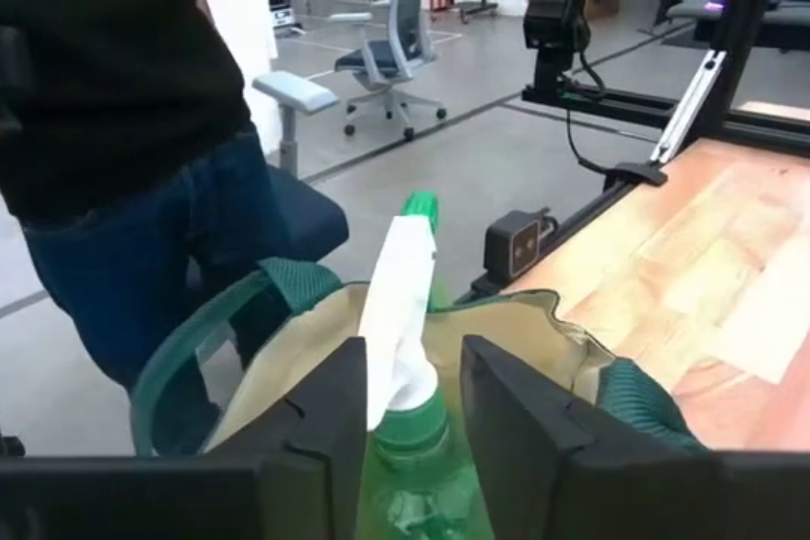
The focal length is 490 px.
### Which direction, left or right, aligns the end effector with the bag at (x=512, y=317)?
Right.

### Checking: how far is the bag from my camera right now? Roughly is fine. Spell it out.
One hundred ninety-three millimetres.

